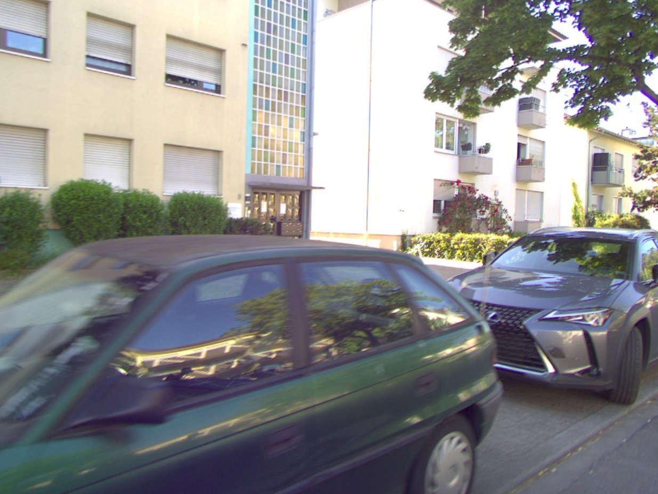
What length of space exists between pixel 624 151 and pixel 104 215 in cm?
4121

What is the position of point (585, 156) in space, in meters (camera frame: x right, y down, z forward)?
(16.70, -5.78, 36.81)

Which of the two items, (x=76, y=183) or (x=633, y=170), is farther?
(x=633, y=170)

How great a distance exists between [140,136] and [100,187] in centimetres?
221

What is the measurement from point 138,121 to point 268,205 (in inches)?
191

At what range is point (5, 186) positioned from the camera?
10.6 metres

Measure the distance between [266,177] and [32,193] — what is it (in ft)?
22.2

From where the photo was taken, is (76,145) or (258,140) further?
(258,140)

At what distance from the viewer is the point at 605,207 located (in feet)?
129

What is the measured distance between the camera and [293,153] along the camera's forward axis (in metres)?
16.7

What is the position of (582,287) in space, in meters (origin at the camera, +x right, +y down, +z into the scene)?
(2.22, 0.34, 4.99)

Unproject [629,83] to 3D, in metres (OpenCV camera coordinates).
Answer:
(5.23, -2.76, 9.86)

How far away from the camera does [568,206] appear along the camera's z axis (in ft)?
123

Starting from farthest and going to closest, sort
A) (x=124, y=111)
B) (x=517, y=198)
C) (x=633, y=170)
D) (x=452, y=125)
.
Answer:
(x=633, y=170) → (x=517, y=198) → (x=452, y=125) → (x=124, y=111)

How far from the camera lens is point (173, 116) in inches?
528

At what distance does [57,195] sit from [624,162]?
4182cm

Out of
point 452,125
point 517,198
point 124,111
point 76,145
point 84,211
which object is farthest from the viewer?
point 517,198

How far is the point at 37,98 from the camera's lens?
10956 millimetres

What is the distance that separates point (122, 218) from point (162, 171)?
1.89 meters

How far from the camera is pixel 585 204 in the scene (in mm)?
36946

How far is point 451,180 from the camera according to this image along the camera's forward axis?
2466 cm

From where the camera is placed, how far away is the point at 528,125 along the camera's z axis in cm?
2976
